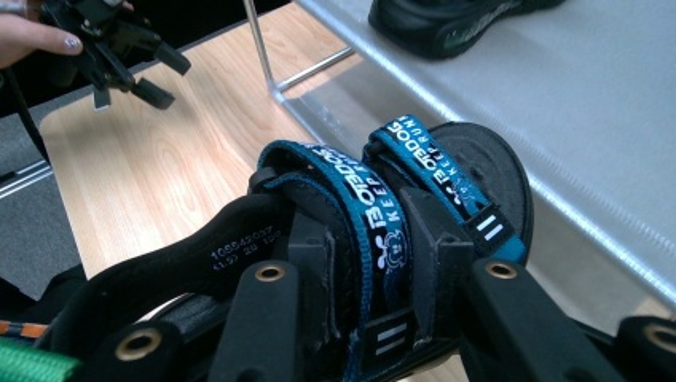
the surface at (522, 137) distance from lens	0.19 m
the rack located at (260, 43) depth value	0.41 m
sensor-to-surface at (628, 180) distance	0.18 m
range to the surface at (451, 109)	0.20 m
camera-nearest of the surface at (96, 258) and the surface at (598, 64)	The surface at (598, 64)
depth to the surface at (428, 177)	0.11 m
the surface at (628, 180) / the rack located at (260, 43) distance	0.37 m
